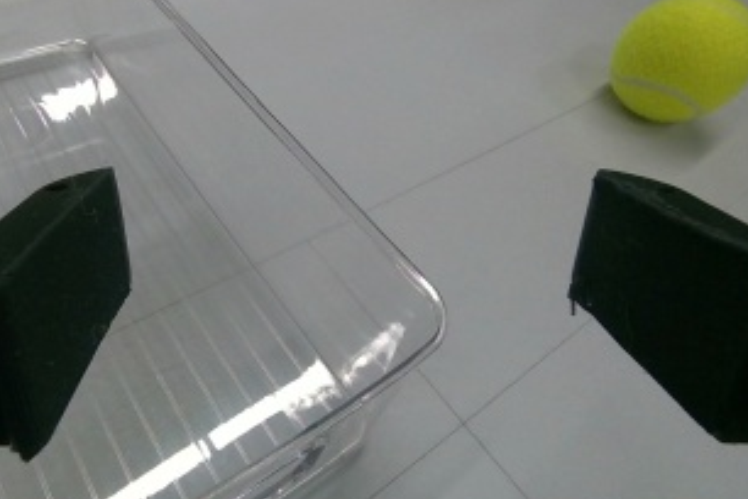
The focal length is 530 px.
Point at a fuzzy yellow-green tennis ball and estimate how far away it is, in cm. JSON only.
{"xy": [685, 55], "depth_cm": 26.2}
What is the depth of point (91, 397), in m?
0.16
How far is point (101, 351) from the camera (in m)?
0.17
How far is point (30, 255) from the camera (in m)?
0.07
